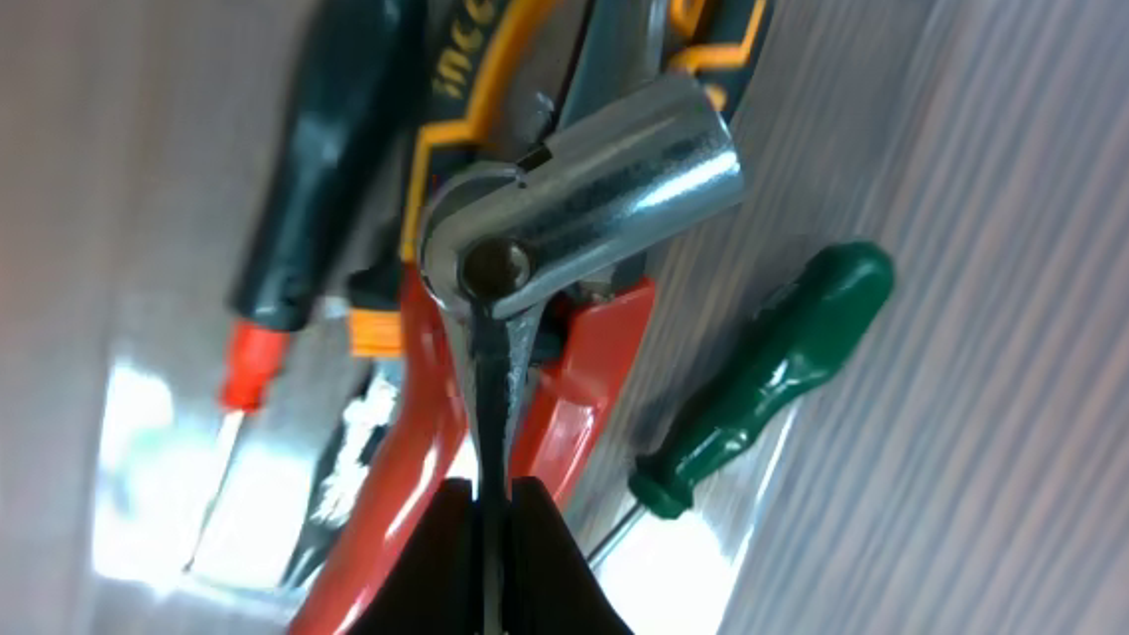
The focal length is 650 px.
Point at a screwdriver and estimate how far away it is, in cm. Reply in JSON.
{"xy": [802, 334], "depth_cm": 13.4}
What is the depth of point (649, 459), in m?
0.15
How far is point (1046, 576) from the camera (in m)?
0.17
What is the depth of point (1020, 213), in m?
0.15
